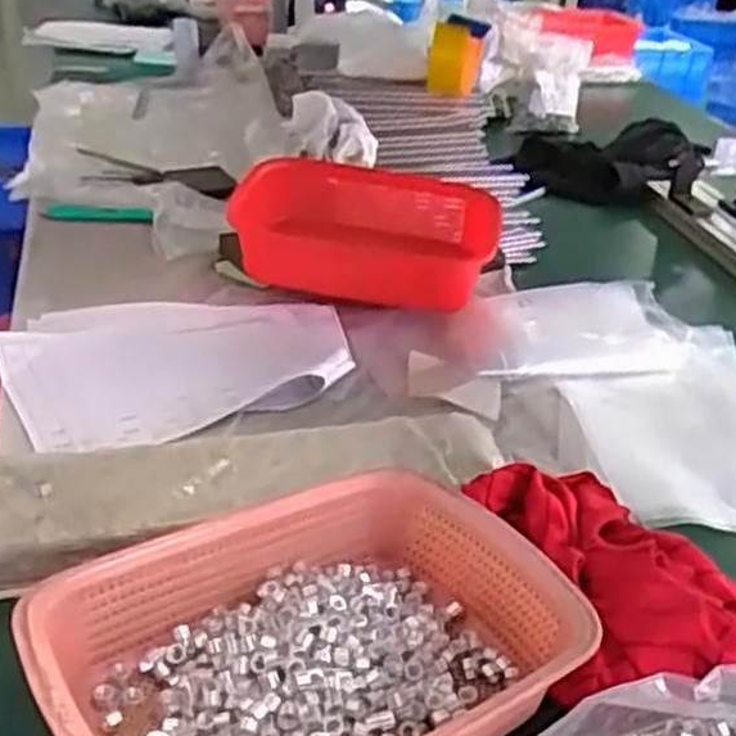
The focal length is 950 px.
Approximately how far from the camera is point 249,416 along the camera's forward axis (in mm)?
862

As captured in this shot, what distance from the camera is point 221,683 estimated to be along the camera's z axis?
53.8 cm

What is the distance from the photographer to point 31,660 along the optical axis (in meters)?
0.48

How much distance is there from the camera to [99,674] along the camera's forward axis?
0.56 metres

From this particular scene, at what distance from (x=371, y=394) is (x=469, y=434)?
0.15 meters

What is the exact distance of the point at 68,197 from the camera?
4.172 feet

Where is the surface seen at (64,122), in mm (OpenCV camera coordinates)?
(-463, -371, 1548)

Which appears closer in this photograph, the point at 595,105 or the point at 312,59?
the point at 312,59

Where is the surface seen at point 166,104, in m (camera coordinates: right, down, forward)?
(-0.356, -0.462, 1.786)

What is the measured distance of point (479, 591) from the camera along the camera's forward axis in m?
0.61

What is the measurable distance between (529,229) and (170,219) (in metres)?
0.45

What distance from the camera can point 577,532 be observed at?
678mm

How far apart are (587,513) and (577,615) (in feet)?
0.51

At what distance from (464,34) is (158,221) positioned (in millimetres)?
504

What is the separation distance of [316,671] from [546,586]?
14.9cm

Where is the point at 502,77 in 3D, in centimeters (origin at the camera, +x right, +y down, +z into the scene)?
(24.8, -52.3, 179.6)

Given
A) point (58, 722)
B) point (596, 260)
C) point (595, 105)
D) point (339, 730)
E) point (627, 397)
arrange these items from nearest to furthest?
point (58, 722), point (339, 730), point (627, 397), point (596, 260), point (595, 105)

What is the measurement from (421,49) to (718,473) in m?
0.86

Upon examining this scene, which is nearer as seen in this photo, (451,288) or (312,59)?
(451,288)

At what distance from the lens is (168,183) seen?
1.26 meters

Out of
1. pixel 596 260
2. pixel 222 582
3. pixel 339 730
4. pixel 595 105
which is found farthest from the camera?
pixel 595 105

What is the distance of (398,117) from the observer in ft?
4.42

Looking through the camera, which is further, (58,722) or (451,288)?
(451,288)
